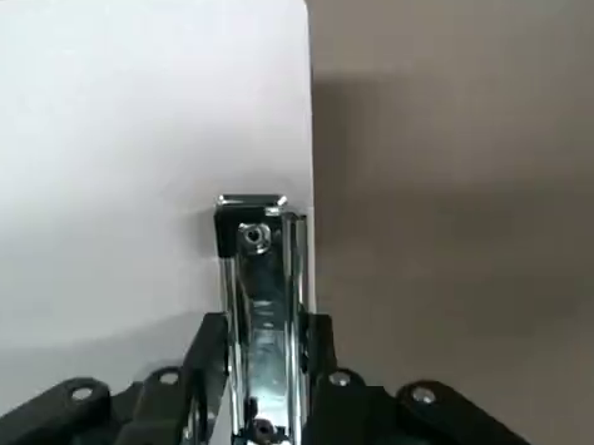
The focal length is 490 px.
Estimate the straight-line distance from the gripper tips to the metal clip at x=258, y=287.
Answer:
I estimate 2.1 cm.
